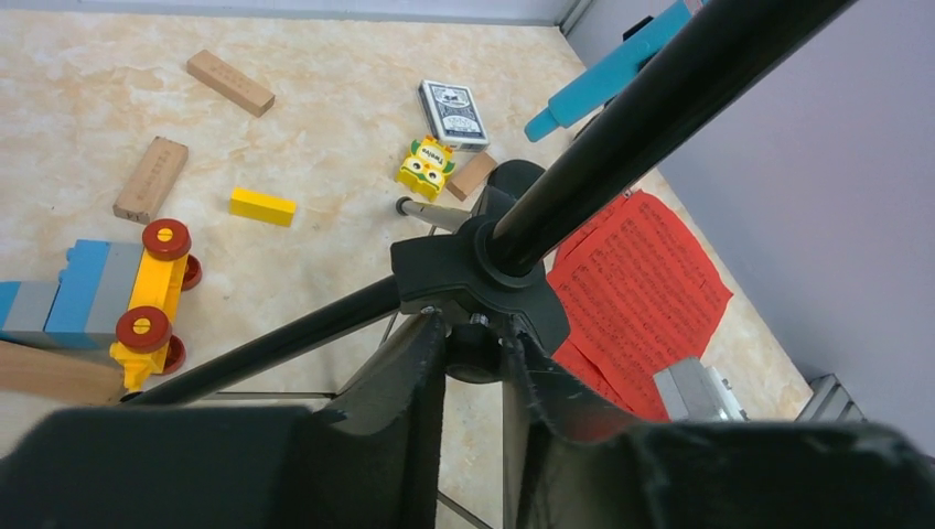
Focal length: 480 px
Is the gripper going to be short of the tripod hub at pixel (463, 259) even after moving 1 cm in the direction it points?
yes
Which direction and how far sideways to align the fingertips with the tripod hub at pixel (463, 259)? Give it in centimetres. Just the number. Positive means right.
-0.4
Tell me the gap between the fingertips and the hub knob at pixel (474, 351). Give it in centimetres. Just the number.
0.8
